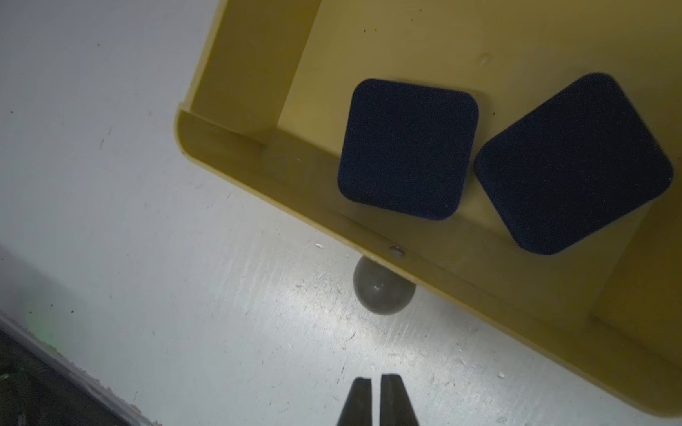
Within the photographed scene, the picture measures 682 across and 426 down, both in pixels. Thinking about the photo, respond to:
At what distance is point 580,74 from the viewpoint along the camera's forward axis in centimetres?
13.1

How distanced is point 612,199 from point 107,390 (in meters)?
0.316

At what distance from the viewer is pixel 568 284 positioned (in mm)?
127

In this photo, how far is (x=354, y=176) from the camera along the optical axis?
131mm

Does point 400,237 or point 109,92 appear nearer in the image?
point 400,237

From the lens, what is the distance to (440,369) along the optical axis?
0.143 metres

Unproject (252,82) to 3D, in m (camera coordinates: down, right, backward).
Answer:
(-0.059, -0.042, -0.140)

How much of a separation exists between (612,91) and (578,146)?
0.91 inches

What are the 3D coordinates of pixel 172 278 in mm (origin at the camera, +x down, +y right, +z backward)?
(42, -112, -190)

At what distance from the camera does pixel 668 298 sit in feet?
0.311

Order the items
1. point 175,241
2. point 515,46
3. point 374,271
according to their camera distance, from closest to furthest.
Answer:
point 374,271
point 515,46
point 175,241

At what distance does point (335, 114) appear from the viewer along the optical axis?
0.160 metres

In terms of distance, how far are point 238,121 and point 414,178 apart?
0.090 meters

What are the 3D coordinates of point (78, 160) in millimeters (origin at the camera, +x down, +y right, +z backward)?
(-34, -188, -212)

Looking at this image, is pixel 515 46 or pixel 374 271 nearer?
pixel 374 271

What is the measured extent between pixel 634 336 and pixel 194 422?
0.246 metres

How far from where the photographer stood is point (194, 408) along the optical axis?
182 mm

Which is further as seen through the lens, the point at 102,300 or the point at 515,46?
the point at 102,300

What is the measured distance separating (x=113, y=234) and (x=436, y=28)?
24.2 centimetres

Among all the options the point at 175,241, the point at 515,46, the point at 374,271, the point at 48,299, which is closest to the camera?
the point at 374,271

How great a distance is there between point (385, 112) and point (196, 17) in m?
0.148

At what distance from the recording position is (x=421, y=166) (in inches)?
4.89

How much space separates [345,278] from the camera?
0.522ft
